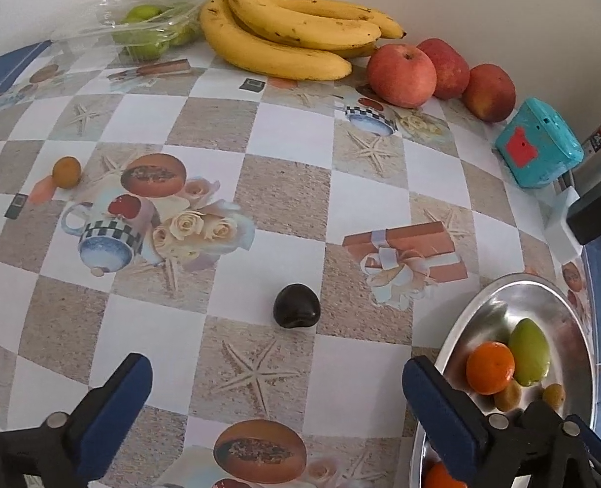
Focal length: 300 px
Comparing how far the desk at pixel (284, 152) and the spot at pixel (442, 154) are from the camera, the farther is the spot at pixel (442, 154).
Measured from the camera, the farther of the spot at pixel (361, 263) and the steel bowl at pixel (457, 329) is the spot at pixel (361, 263).
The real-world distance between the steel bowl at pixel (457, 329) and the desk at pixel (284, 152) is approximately 17.3 centimetres.
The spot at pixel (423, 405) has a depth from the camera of 8.7 centimetres.
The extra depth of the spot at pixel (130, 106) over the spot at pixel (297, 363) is 5.9 centimetres.
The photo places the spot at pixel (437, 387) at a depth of 8.3 centimetres.
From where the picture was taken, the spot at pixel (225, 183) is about 20.7 centimetres away.
